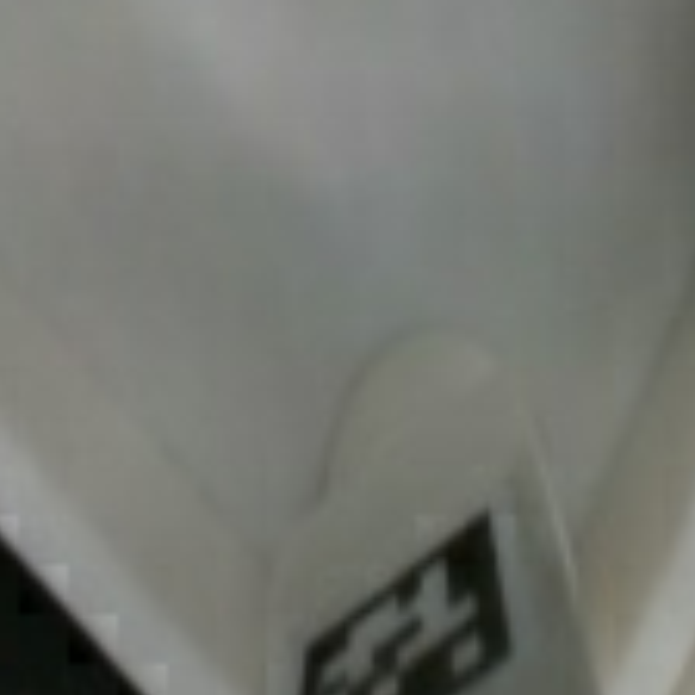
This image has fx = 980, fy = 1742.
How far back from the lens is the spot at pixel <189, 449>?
14.8 centimetres
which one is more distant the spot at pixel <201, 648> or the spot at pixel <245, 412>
The spot at pixel <245, 412>
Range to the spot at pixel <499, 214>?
14.1 centimetres
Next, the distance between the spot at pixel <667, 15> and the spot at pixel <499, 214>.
2.9 centimetres
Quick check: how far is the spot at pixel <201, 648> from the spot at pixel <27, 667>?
4.6 centimetres
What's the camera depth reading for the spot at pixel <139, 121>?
14.2 centimetres
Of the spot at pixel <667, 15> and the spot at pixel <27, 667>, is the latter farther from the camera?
Yep
